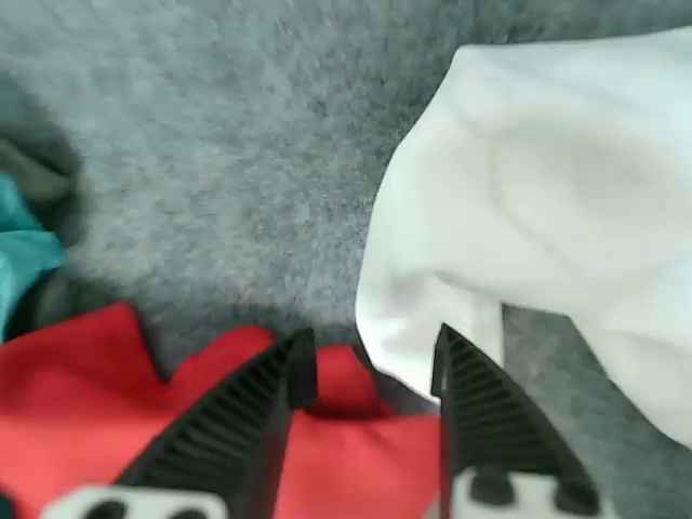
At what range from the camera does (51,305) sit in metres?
0.186

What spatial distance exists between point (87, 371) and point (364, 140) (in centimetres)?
12.3

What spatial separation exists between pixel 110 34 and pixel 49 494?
0.149 m

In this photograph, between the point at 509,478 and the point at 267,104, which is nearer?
the point at 509,478

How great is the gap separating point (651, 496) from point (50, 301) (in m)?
0.254

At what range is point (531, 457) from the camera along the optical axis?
0.270ft

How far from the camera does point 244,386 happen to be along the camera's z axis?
0.346 feet

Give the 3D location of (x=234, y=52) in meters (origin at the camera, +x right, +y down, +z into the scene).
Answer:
(-0.032, -0.064, 0.156)

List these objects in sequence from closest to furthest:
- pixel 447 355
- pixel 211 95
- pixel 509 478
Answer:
pixel 509 478 → pixel 447 355 → pixel 211 95

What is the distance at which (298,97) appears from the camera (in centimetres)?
15.9

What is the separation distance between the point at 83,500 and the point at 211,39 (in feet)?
0.436

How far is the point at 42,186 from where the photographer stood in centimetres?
16.9

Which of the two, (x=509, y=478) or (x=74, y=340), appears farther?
(x=74, y=340)

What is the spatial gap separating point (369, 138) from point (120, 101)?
0.270 ft

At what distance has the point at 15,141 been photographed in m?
0.167

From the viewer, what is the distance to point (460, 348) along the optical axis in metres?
0.116

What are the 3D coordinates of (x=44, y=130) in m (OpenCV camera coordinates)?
(-0.097, -0.042, 0.165)

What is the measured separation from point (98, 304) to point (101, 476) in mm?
61

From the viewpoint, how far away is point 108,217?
0.175 m

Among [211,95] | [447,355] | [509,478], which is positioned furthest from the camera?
[211,95]

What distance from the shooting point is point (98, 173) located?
0.169 meters

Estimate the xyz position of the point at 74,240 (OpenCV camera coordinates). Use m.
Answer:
(-0.094, -0.005, 0.178)

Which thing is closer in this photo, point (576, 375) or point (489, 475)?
point (489, 475)
